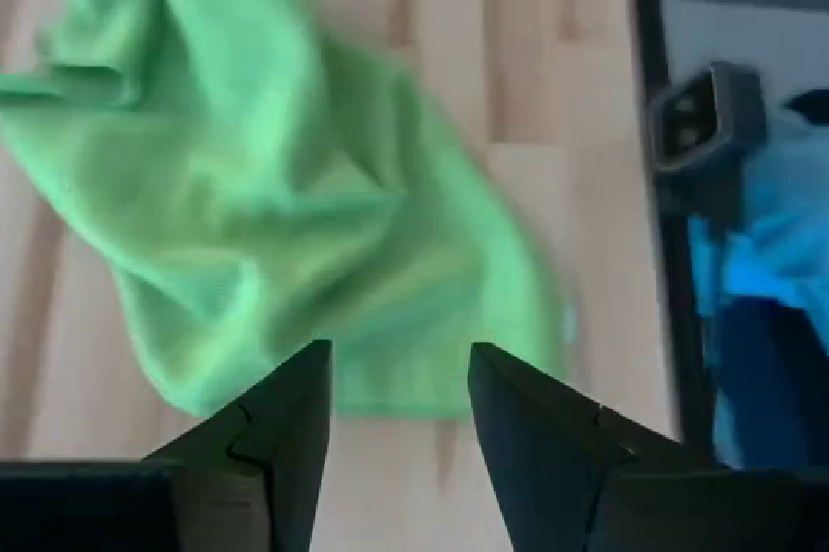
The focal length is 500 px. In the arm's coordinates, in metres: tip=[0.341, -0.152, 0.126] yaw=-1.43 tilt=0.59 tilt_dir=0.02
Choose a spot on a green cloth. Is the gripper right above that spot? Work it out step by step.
Green cloth: at (243, 154)
Going straight down, the gripper lands at: (365, 385)
Gap right in the image ≈ -0.061 m
Gap up in the image ≈ 0.110 m
Image right, in the arm's axes = (cos(yaw), sin(yaw)) = (cos(-1.43), sin(-1.43)) = (0.140, -0.990)
Image up, in the arm's axes = (-sin(yaw), cos(yaw)) = (0.990, 0.140)
Move = gap right · image right + gap up · image up = -0.061 · (0.140, -0.990) + 0.110 · (0.990, 0.140) = (0.100, 0.076) m
New position = tip + move = (0.341, -0.152) + (0.100, 0.076) = (0.441, -0.076) m
Distance to move = √(0.100² + 0.076²) = 0.126 m
Lined up (within 0.02 m)? 0.126 ≥ 0.02, so no
